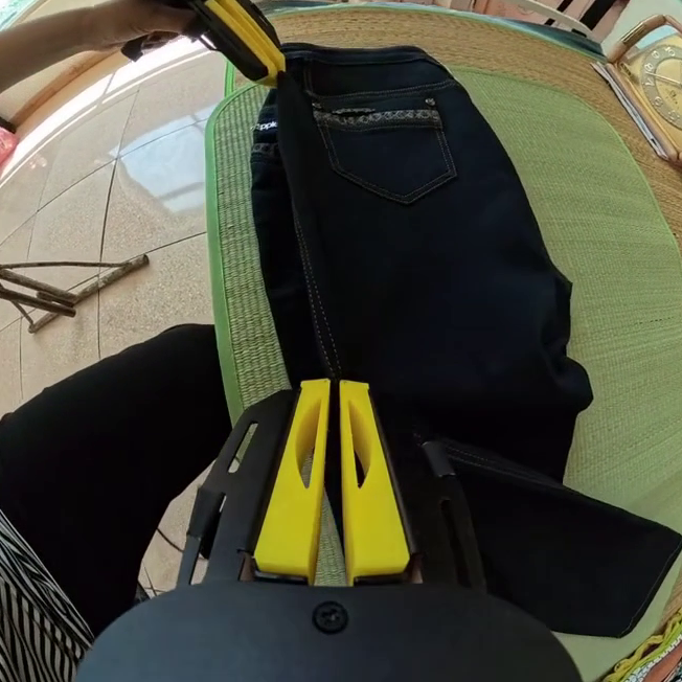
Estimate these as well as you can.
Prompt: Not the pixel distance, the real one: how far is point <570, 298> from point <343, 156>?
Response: 28.6 cm

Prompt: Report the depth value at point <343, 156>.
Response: 26.9 cm

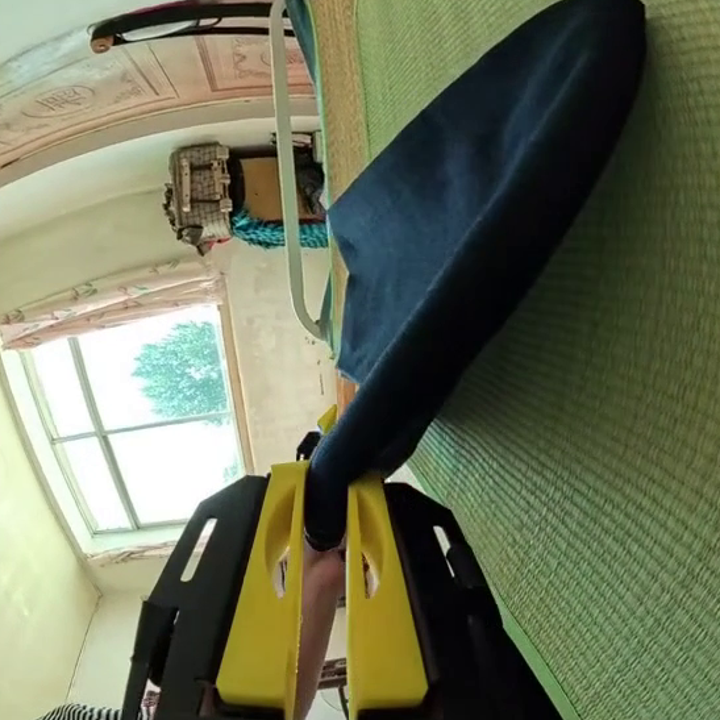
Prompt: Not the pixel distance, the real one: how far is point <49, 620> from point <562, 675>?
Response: 412.5 cm

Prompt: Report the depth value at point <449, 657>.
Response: 5.3 cm

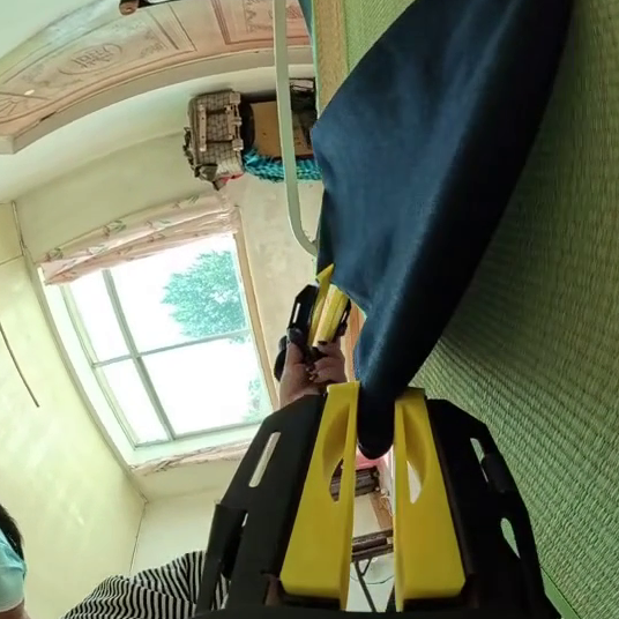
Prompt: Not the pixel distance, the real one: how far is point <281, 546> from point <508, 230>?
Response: 16.8 cm

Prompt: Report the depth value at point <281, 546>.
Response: 5.8 cm

